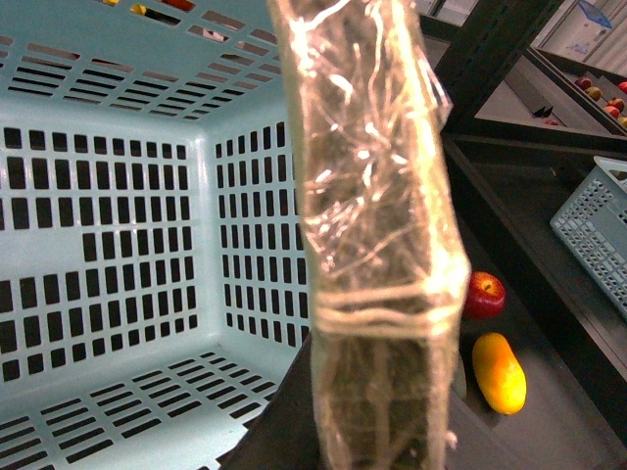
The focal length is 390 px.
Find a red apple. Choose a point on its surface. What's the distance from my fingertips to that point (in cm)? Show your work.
Where the fingertips would meet: at (352, 311), depth ≈ 10.2 cm
Red apple: at (483, 296), depth ≈ 65.2 cm
Forward = object depth - fingertip depth = 65.2 - 10.2 = 55.0 cm
Right of the fingertips ≈ 27.5 cm
Down from the fingertips ≈ 7.5 cm
Distance = √(forward² + right² + down²) = √(55.0² + 27.5² + 7.5²) = 61.9 cm
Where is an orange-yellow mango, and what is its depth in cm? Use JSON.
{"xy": [499, 371], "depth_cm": 58.4}
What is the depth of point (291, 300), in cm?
29.6
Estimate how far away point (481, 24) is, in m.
0.781
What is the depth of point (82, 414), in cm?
25.4
